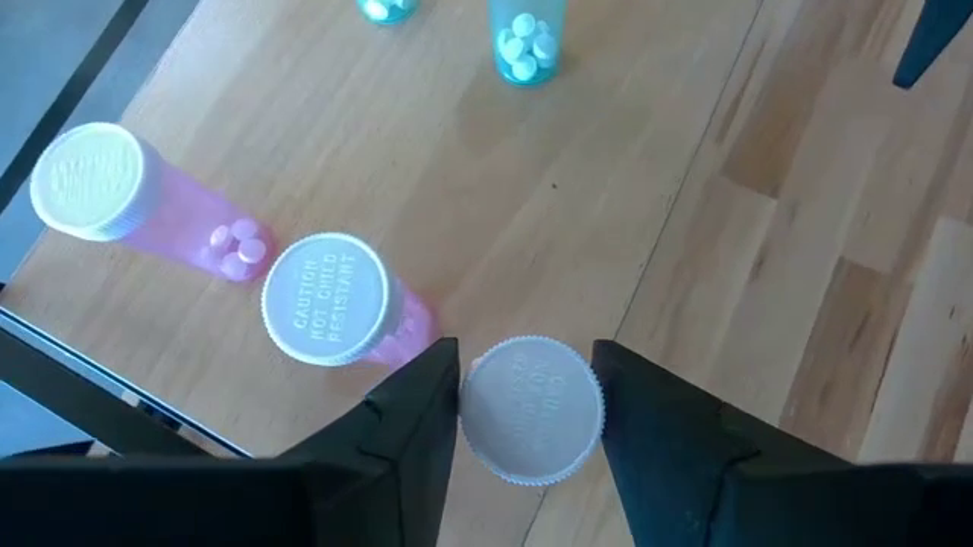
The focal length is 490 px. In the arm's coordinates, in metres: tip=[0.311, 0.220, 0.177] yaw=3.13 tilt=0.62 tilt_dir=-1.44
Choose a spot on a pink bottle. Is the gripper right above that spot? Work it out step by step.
Pink bottle: pixel (529, 409)
Going straight down, the gripper lands at: (535, 363)
Gap right in the picture ~ -0.001 m
Gap up in the picture ~ -0.010 m
Picture right, in the arm's axes = (cos(yaw), sin(yaw)) = (cos(3.13), sin(3.13)) = (-1.000, 0.012)
Picture up, in the arm's axes = (-sin(yaw), cos(yaw)) = (-0.012, -1.000)
Move = gap right * picture right + gap up * picture up = -0.001 * (-1.000, 0.012) + (-0.010) * (-0.012, -1.000) = (0.001, 0.010) m
New position = tip + move = (0.311, 0.220) + (0.001, 0.010) = (0.312, 0.230) m
Distance to move = sqrt(0.001**2 + 0.010**2) = 0.010 m
Lined up (within 0.02 m)? 0.010 < 0.02, so yes
